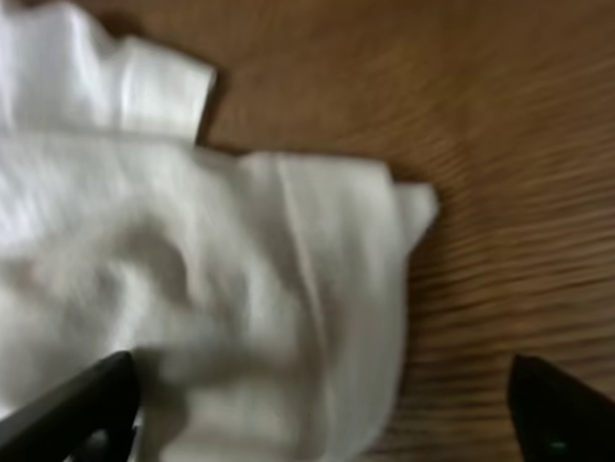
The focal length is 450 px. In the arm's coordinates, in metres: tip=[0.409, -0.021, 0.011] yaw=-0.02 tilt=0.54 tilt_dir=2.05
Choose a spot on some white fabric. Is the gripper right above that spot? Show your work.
White fabric: at (88, 246)
Going straight down, the gripper lands at: (349, 356)
Gap right in the picture ≈ -0.067 m
Gap up in the picture ≈ 0.026 m
Picture right, in the arm's axes = (cos(yaw), sin(yaw)) = (cos(-0.02), sin(-0.02)) = (1.000, -0.020)
Picture up, in the arm's axes = (-sin(yaw), cos(yaw)) = (0.020, 1.000)
Move = gap right × picture right + gap up × picture up = -0.067 × (1.000, -0.020) + 0.026 × (0.020, 1.000) = (-0.066, 0.027) m
Goal = tip + move = (0.409, -0.021) + (-0.066, 0.027) = (0.343, 0.006) m
Distance to move = √((-0.066)² + 0.027²) = 0.071 m
Lined up (within 0.02 m)? 0.071 ≥ 0.02, so no
